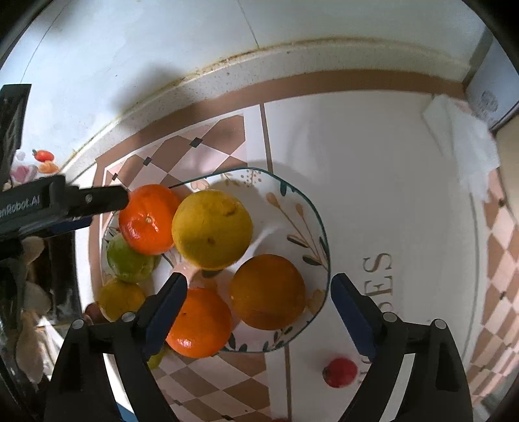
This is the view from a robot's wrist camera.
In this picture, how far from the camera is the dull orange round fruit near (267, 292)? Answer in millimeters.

115

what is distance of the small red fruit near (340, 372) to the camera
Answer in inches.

4.9

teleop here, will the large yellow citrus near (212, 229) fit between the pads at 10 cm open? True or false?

True

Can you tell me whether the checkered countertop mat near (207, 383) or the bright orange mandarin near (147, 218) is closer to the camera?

bright orange mandarin

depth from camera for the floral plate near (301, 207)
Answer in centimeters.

14.9

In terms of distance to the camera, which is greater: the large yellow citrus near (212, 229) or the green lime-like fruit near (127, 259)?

green lime-like fruit

